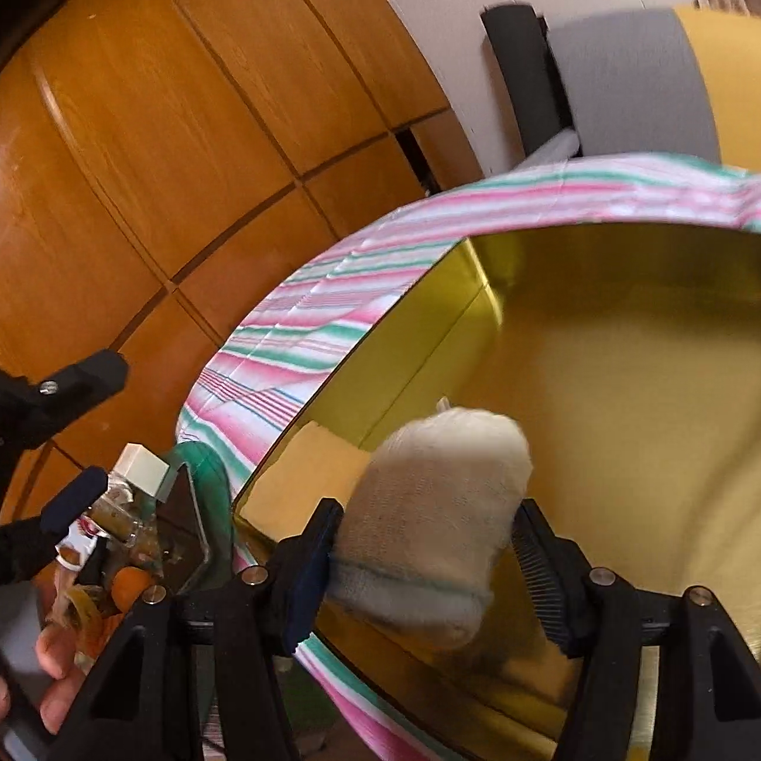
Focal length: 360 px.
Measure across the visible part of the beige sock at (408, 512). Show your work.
True span ≈ 4.8 cm
Edge pixels: (352, 494), (507, 544)
Apparent span = √((507 − 352)² + (544 − 494)²) = 163 px
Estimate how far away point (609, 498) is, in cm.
14.2
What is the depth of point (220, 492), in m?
0.293
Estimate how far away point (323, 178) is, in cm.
73.2
